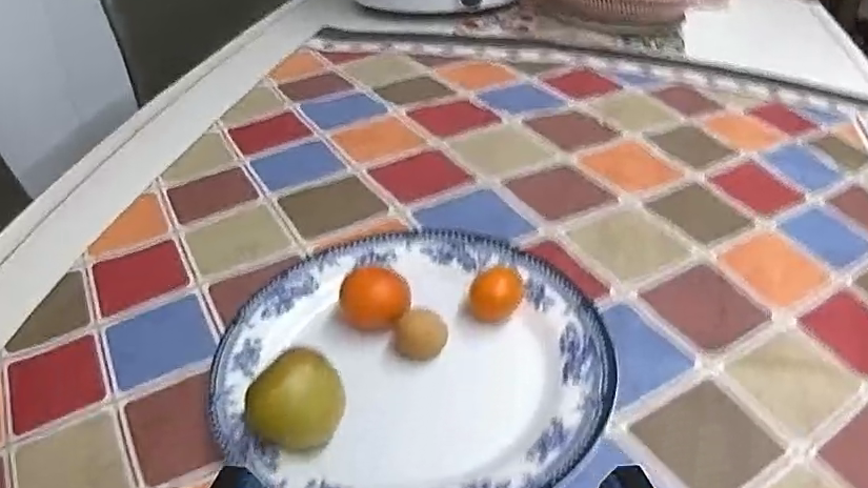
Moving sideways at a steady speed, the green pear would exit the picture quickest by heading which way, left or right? left
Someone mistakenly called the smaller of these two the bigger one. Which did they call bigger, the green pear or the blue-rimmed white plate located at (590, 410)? the green pear
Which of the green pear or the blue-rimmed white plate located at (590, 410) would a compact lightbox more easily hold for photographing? the green pear
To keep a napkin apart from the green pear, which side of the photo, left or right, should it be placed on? right
